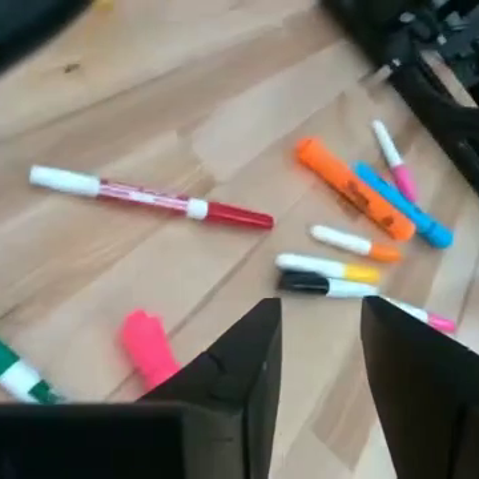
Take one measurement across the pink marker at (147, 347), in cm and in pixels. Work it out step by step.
Actual span ≈ 1.7 cm
Opposite edges: (130, 356), (166, 338)
Apparent span = √((166 - 130)² + (356 - 338)²) = 40 px
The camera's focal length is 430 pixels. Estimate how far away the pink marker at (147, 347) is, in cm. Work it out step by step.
Depth = focal length × actual span / apparent span = 430 × 1.7 / 40 = 18.3 cm
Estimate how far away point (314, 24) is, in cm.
43.2
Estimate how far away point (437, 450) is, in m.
0.067
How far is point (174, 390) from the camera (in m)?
0.061
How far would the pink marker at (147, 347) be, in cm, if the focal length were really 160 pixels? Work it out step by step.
Depth = focal length × actual span / apparent span = 160 × 1.7 / 40 = 6.8 cm
